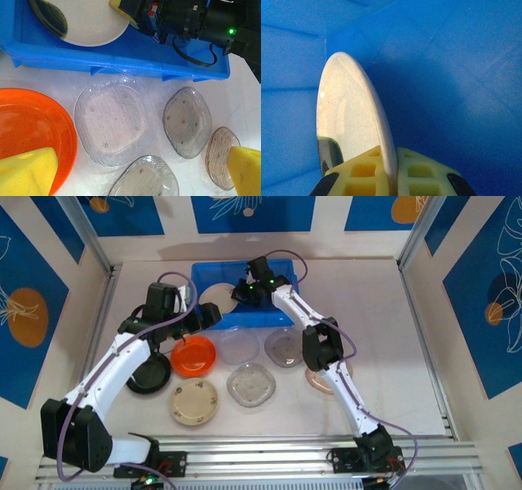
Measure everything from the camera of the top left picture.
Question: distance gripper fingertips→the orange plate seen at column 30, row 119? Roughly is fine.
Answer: 0.19 m

